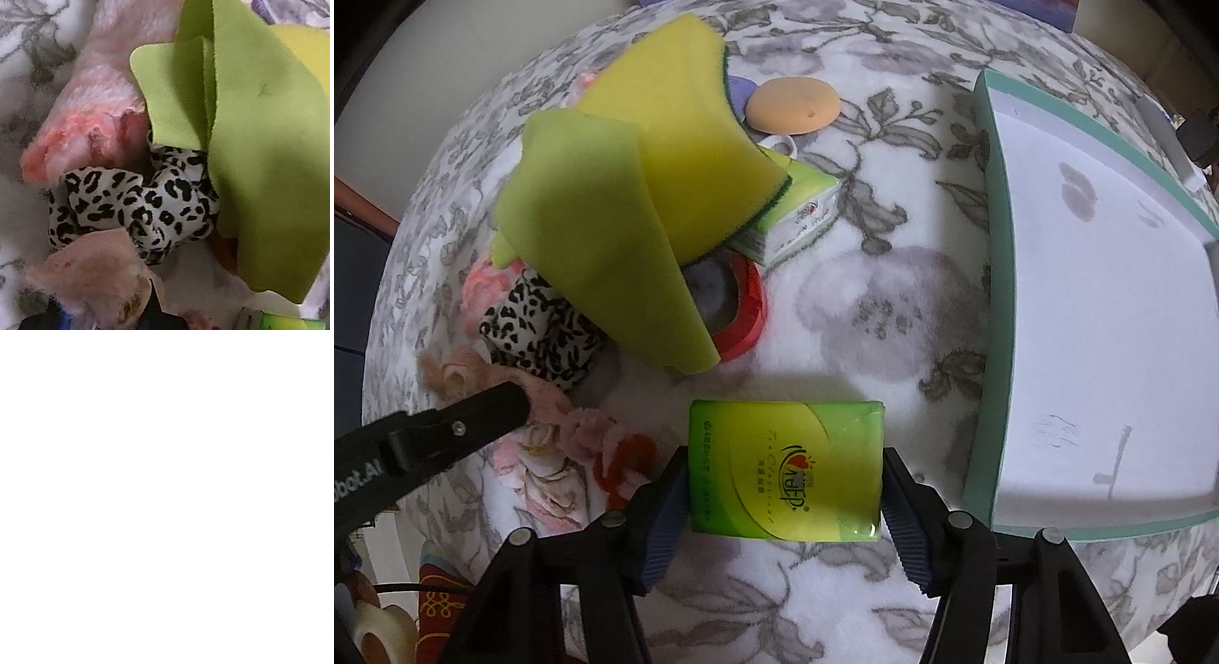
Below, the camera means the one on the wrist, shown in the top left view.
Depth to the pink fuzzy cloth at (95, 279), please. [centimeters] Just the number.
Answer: 9.6
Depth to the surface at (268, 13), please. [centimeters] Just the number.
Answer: 18.6
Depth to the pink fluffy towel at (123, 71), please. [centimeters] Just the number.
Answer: 13.0
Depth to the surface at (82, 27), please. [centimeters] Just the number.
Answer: 17.7
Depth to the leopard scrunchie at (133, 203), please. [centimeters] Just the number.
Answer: 12.0
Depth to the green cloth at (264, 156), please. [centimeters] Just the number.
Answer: 12.5
